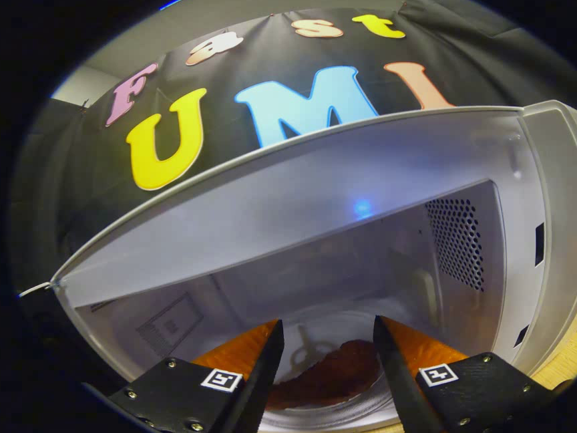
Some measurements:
[INFO] pixel <316, 106> depth from viewpoint: 47.3 cm
[INFO] pixel <202, 96> z distance from camera: 52.3 cm
[INFO] pixel <276, 83> depth estimate: 49.3 cm
[INFO] camera depth of pixel <159, 184>: 51.6 cm
[INFO] pixel <149, 181> z distance from camera: 51.9 cm
